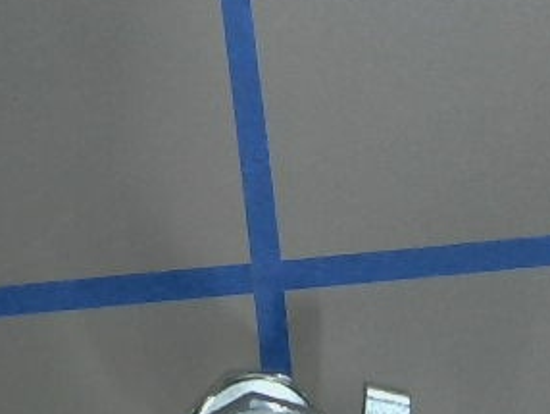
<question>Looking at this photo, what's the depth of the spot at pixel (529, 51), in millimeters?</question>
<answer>Around 306 mm</answer>
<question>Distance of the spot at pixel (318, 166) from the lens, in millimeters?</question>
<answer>Around 302 mm</answer>
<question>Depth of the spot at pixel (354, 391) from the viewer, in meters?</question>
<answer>Around 0.301 m</answer>
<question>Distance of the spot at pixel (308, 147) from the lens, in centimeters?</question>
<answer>Around 30.2 cm</answer>
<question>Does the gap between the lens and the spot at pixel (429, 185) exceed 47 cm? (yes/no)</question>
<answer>No</answer>
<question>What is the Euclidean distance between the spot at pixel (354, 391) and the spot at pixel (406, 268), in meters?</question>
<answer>Around 0.044 m</answer>
